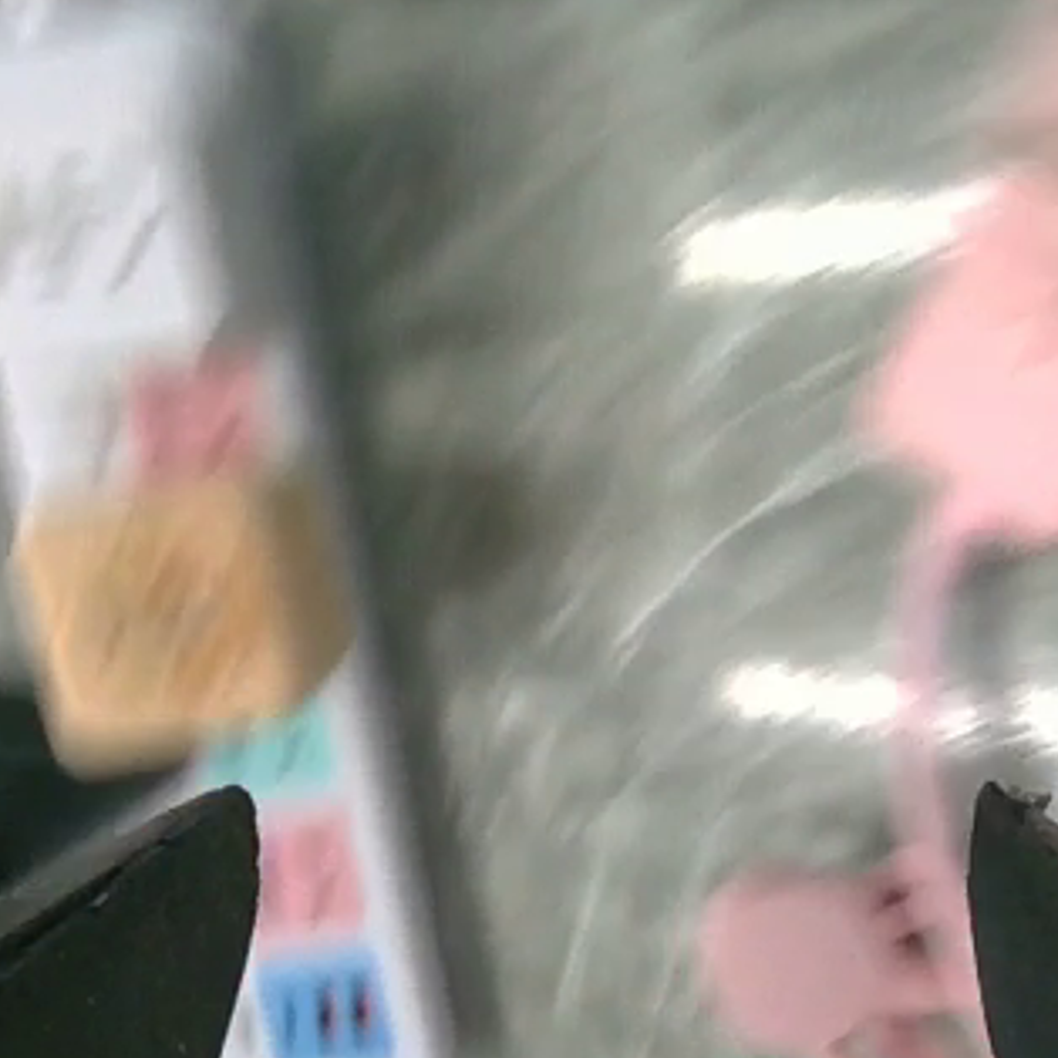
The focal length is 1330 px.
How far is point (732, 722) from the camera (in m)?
0.31
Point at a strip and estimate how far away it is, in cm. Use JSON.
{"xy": [318, 935], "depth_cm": 35.8}
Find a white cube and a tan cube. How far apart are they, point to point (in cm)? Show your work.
White cube: pixel (55, 193), depth ≈ 27.0 cm
Tan cube: pixel (173, 614), depth ≈ 28.6 cm
Offset across the image ≈ 8.8 cm
Depth offset = 28.6 - 27.0 = 1.6 cm
Total distance = sqrt(offset across the image^2 + depth offset^2) = sqrt(8.8^2 + 1.6^2) = 8.9 cm
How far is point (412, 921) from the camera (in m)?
0.37
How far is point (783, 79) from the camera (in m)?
0.26
